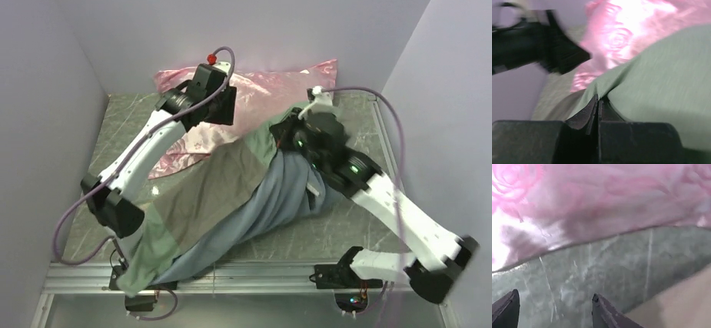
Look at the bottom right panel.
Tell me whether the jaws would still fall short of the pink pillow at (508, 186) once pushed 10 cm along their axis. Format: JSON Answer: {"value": true}
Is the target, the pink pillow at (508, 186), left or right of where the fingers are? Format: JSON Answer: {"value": "left"}
